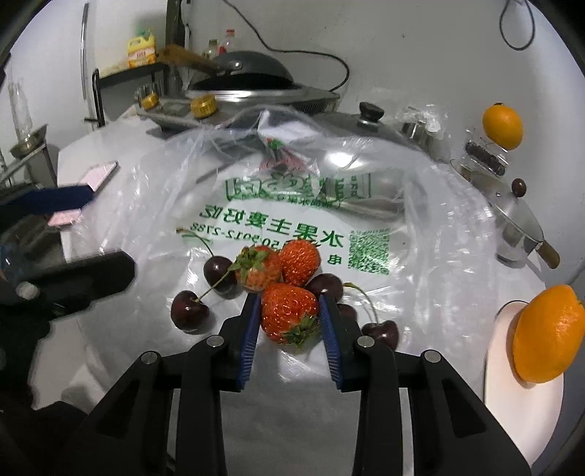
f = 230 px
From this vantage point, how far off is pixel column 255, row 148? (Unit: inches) 9.9
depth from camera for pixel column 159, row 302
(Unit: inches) 5.9
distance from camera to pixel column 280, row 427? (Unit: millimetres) 101
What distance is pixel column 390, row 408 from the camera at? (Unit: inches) 1.7
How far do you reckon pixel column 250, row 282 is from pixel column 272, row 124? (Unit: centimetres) 18.5
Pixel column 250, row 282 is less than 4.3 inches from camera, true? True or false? False
